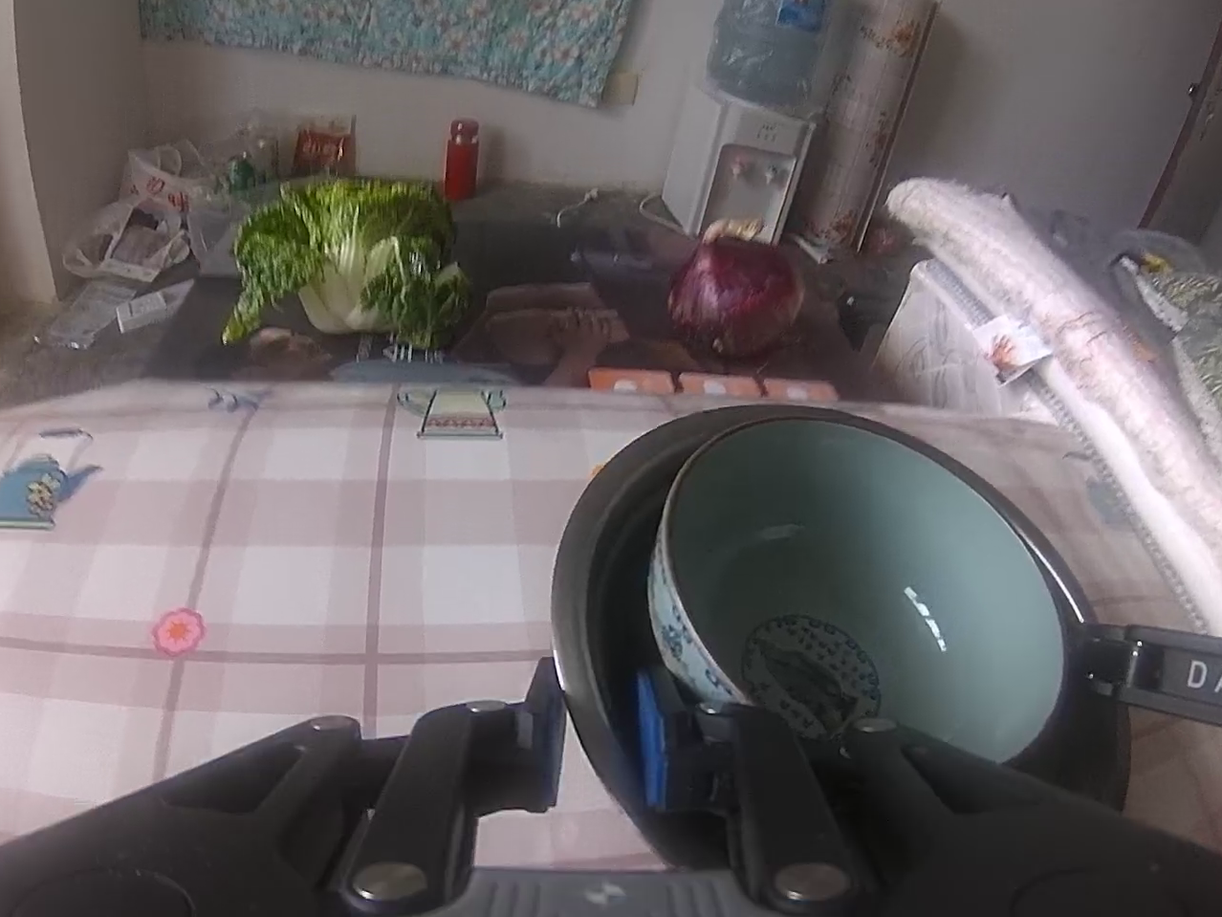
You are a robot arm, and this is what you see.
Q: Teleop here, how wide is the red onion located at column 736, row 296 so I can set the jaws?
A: 8.9 cm.
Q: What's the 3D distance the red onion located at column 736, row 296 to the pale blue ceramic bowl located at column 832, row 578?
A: 30.4 cm.
